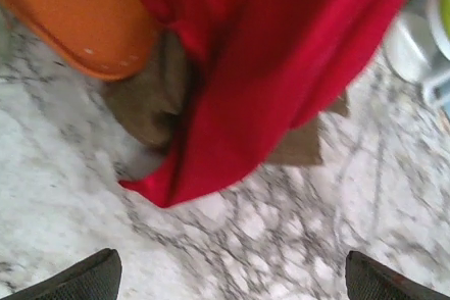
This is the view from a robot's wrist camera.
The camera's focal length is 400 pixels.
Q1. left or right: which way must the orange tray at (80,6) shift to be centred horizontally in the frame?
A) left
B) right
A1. B

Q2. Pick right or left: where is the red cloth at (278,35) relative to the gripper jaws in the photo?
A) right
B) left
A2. A

